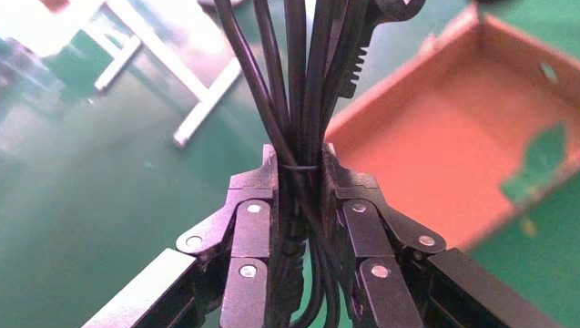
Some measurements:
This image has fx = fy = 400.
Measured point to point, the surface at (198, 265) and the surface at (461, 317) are 64mm apart.
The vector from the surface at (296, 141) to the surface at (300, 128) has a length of 5mm.
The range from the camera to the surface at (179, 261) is 97mm.
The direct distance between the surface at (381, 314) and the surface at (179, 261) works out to 49mm.
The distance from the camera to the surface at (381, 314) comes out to 83mm.
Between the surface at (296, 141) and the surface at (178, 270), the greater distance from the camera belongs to the surface at (296, 141).
